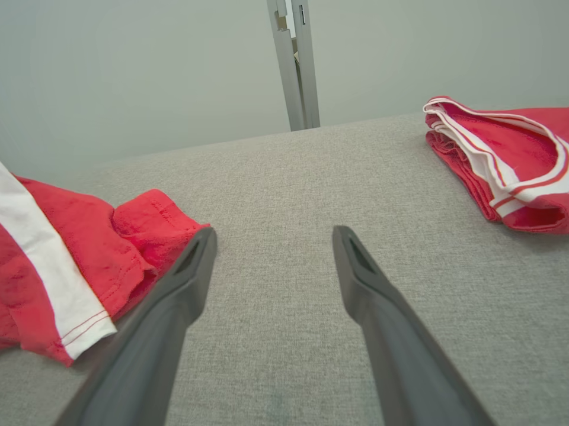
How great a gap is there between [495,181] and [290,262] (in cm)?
16.4

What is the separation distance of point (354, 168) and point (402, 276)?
141 millimetres

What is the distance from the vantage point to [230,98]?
70.7 cm

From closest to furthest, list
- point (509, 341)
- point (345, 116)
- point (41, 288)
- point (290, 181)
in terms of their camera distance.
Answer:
point (509, 341) → point (41, 288) → point (290, 181) → point (345, 116)

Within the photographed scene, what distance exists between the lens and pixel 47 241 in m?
0.202

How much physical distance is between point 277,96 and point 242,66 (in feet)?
0.345

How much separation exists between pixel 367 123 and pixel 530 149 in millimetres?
192

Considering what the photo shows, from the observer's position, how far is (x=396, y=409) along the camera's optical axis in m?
0.062

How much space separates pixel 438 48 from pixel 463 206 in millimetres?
542

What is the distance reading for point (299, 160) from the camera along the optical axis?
346 mm

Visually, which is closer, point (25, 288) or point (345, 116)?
point (25, 288)

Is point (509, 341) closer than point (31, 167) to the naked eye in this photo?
Yes

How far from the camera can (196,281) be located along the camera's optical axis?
8.4cm

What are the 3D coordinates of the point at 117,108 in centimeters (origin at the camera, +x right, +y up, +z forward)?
(-43.9, 27.6, 73.4)

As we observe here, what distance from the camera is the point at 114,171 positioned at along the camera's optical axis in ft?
1.430

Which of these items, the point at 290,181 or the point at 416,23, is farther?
the point at 416,23

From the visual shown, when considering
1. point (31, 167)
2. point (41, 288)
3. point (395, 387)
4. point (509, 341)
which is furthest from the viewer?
point (31, 167)

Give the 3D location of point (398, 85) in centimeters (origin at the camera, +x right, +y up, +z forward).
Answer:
(25.5, 28.8, 67.3)

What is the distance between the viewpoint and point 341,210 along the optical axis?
26.0cm

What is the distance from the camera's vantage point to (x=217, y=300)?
20.8cm

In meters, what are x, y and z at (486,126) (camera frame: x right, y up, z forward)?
(0.187, 0.081, 0.280)

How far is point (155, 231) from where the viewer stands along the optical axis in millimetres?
253

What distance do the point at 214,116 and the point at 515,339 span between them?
724mm
